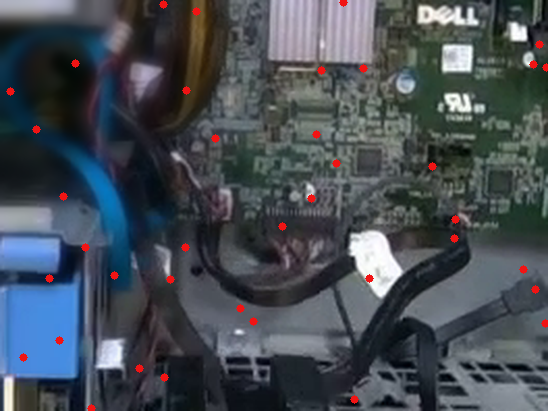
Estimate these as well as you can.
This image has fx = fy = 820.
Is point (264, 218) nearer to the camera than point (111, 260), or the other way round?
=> point (111, 260)
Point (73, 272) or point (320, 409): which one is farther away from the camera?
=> point (73, 272)
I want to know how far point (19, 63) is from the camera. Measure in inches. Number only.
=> 10.7
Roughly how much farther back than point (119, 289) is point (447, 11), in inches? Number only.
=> 2.7
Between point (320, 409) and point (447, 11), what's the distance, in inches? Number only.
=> 10.0
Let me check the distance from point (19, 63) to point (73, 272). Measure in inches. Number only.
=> 3.5
